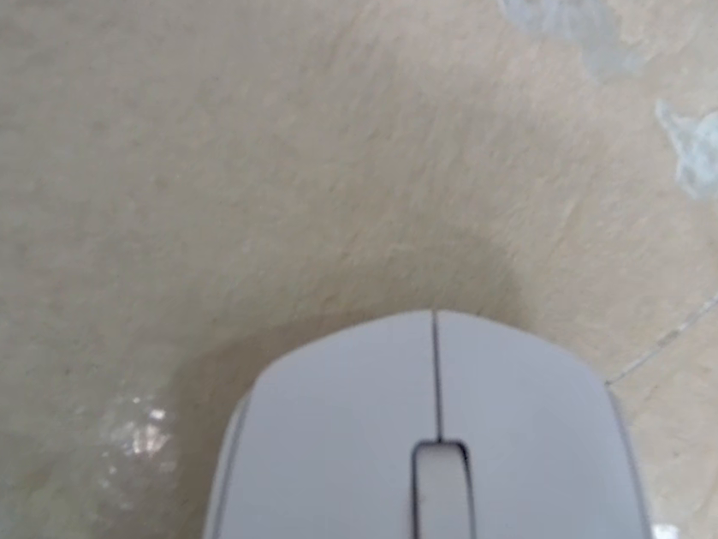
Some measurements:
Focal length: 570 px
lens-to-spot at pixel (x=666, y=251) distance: 8.8 centimeters
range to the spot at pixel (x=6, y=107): 8.4 centimeters
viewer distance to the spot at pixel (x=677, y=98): 8.5 centimeters
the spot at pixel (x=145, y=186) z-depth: 8.5 centimeters
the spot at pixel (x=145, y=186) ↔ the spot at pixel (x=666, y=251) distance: 7.9 centimeters
